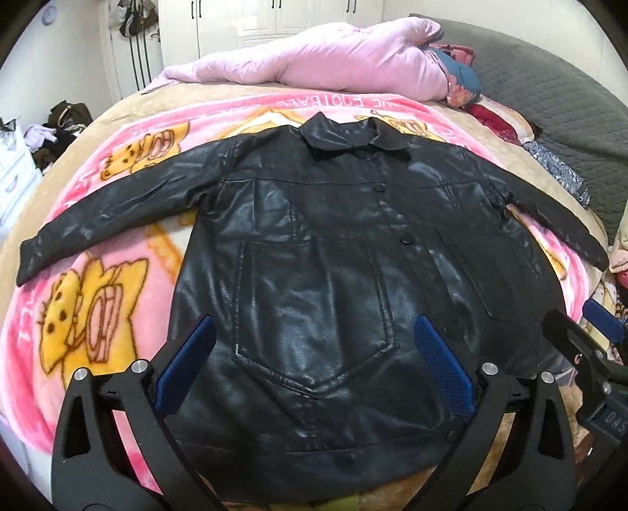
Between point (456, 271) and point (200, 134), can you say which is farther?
point (200, 134)

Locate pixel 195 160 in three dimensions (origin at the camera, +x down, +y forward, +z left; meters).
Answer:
(-0.138, 0.322, 0.182)

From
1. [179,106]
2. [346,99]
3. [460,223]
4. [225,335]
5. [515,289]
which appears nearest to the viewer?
[225,335]

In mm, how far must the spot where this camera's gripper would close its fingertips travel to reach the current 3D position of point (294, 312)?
65

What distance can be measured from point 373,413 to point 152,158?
540 mm

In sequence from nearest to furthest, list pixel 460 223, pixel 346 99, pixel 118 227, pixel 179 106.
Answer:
1. pixel 118 227
2. pixel 460 223
3. pixel 346 99
4. pixel 179 106

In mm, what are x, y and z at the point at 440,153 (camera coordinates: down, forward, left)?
(-188, 394, -244)

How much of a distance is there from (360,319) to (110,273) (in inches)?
11.26

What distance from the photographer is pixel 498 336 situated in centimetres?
16.7

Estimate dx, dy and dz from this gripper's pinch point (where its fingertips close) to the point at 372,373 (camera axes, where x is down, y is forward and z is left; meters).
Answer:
(0.059, 0.035, -0.045)

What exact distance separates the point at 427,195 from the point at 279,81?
86.1 centimetres

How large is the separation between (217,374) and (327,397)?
84mm

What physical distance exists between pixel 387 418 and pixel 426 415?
0.031 m

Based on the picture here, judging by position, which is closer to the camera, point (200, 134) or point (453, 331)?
point (453, 331)

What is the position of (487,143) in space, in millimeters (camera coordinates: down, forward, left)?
(-358, 598, -581)

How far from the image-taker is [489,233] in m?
0.268

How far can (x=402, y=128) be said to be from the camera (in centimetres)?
50.8

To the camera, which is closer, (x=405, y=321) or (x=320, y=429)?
(x=320, y=429)

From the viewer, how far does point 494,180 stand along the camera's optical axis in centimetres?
33.4

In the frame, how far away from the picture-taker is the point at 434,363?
8.6cm

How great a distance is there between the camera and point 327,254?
9.36 inches

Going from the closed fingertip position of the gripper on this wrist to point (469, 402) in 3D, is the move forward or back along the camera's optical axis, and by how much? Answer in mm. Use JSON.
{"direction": "back", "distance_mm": 77}

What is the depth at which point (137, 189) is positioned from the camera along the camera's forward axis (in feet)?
0.934

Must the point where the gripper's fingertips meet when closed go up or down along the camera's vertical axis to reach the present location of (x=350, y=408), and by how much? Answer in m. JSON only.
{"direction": "down", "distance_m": 0.081}

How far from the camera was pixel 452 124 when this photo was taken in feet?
1.946

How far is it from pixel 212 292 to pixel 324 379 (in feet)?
0.398

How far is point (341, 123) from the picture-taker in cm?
47.7
